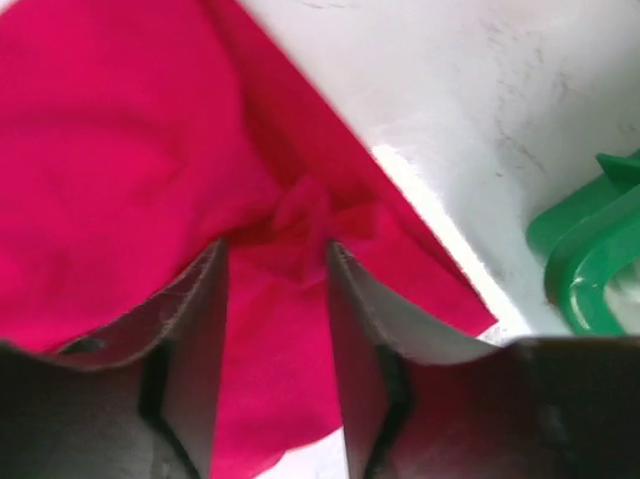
What is the separation between the fingertips and the red cloth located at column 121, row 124 (millimeters)?

84

